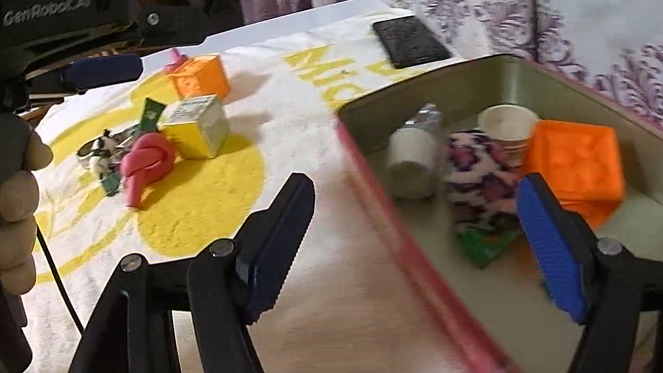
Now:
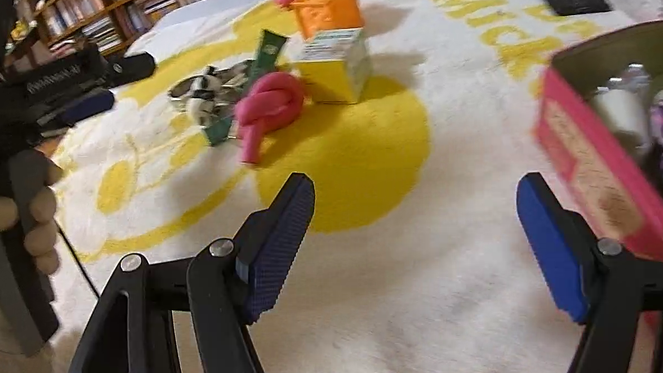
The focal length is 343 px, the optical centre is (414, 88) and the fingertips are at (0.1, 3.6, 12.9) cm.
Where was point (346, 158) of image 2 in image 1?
[201, 201]
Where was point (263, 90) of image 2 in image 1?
[140, 148]
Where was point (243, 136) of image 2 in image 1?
[127, 185]
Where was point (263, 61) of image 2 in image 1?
[145, 125]
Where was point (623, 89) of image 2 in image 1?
[415, 127]
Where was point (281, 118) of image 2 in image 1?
[157, 171]
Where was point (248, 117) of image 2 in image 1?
[130, 170]
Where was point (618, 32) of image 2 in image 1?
[421, 76]
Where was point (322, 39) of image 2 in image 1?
[187, 105]
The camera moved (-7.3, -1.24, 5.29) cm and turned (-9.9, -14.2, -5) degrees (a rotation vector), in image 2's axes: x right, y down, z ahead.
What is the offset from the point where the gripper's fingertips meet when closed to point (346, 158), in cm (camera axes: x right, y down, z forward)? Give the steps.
Match in image 1: (201, 201)
Lens distortion: too large to triangulate
Depth ≈ 23.4 cm
Right of the camera = (x − centre x) × depth ÷ focal length = (346 − 414) × 23.4 ÷ 343 = -4.6 cm
Down from the camera = (y − centre y) × depth ÷ focal length = (158 − 88) × 23.4 ÷ 343 = 4.8 cm
Offset = (right, down, depth) − fingertips = (-4.6, 4.8, 23.4) − (0.1, 3.6, 12.9) = (-4.7, 1.2, 10.5) cm
Between the fingers? no
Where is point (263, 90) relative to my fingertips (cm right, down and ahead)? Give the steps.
Match in image 1: (140, 148)
Lens distortion: too large to triangulate
Depth ≈ 24.6 cm
Right of the camera ≈ -11.6 cm
Down from the camera ≈ 0.2 cm
Offset = (right, down, depth) − fingertips = (-11.6, 0.2, 24.6) − (0.1, 3.6, 12.9) = (-11.7, -3.4, 11.7) cm
Between the fingers? no
